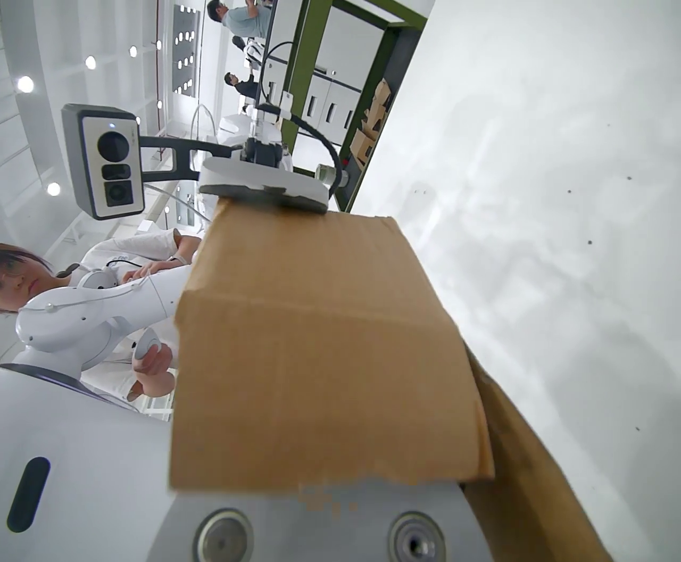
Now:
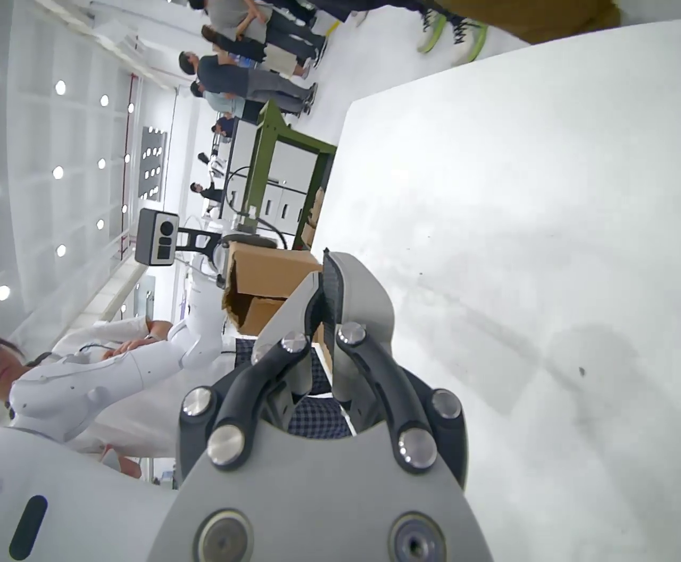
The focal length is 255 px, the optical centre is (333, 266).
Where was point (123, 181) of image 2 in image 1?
[156, 72]
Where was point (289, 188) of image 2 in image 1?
[339, 81]
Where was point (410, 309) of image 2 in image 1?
[540, 295]
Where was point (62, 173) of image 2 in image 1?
[94, 63]
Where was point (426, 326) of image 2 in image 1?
[570, 333]
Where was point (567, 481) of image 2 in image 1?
out of view
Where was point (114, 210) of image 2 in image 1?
[150, 106]
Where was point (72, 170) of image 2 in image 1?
[104, 59]
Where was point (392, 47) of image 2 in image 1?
out of view
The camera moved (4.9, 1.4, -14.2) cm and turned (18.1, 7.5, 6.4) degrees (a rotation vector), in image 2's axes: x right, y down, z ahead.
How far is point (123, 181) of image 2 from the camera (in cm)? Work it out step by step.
In image 1: (156, 72)
Lens distortion: too large to triangulate
Depth ≈ 554.8 cm
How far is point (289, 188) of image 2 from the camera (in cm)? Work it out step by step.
In image 1: (339, 81)
Lens distortion: small
Without the rotation = (339, 81) rotated by (-18.1, -7.5, -6.4) degrees = (293, 185)
Disparity in x = 293 - 289 = 4 px, too small to triangulate
Depth ≈ 129.3 cm
